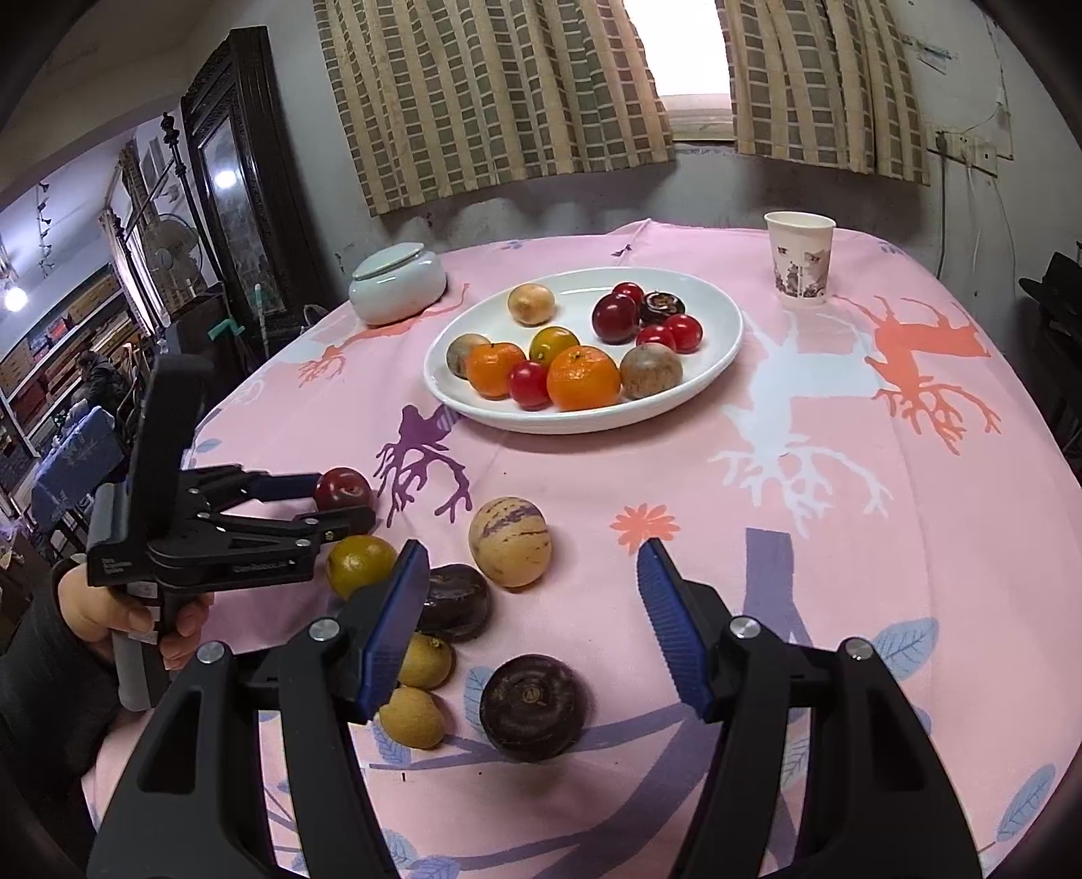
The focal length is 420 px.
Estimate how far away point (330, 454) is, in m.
0.316
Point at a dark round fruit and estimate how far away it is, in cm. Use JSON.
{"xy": [535, 707], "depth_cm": 12.8}
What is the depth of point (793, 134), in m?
0.552
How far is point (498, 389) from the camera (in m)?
0.295
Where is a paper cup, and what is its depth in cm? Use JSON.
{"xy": [800, 268], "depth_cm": 30.0}
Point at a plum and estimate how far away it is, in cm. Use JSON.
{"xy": [343, 489], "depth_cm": 23.4}
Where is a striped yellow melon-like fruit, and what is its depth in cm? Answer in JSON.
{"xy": [511, 541], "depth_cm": 17.2}
